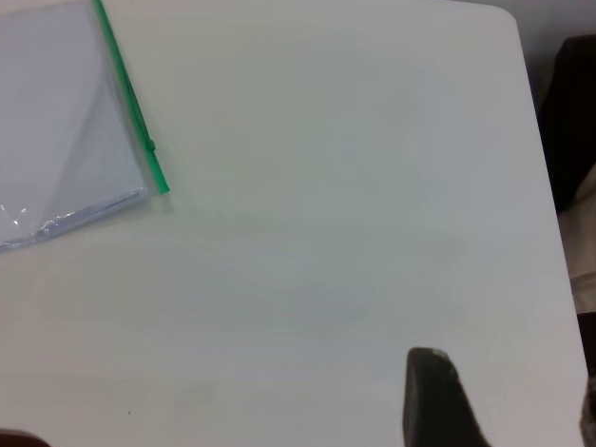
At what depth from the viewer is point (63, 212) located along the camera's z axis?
524 mm

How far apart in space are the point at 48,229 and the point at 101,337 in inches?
4.46

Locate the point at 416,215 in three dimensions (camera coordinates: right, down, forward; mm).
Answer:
(115, -8, 561)

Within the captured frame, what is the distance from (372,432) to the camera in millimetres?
460

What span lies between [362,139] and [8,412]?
1.325 feet

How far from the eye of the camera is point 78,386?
45.7cm

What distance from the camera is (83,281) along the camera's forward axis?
1.632 feet

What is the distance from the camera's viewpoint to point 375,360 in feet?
1.603

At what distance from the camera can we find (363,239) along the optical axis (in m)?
0.544

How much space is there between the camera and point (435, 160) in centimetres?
59.7

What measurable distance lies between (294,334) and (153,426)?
0.133 metres

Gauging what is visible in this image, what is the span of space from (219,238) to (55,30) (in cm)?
31.1

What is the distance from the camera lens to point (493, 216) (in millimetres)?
568

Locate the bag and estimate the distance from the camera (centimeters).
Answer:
[58,121], 57.3 centimeters

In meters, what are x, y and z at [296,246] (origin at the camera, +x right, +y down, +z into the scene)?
(-0.002, 0.022, 0.534)

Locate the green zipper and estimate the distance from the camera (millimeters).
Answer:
(129,102), 592 millimeters

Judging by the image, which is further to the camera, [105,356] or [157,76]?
[157,76]

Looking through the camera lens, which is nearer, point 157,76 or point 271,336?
point 271,336
